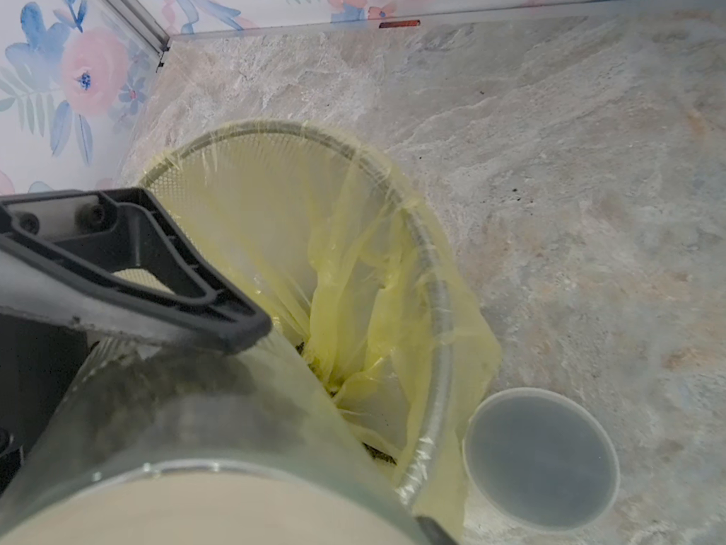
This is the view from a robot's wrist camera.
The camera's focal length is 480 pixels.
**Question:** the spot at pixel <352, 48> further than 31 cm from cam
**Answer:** Yes.

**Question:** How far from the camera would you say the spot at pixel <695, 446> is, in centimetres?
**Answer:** 44

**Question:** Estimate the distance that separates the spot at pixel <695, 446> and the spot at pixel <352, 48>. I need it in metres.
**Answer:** 0.51

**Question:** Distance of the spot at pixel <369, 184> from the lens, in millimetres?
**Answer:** 266

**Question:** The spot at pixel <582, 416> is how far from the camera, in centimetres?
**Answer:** 37

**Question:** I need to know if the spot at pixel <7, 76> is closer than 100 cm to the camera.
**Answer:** Yes.

